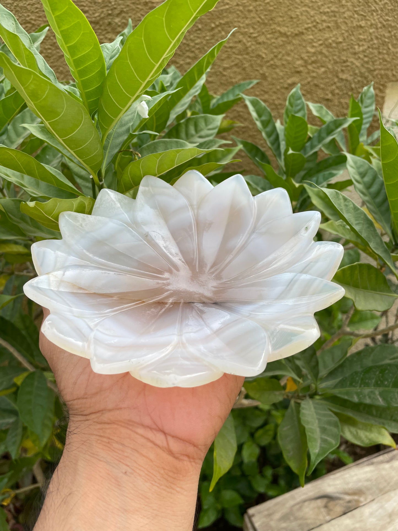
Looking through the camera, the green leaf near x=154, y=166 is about 32 cm away.
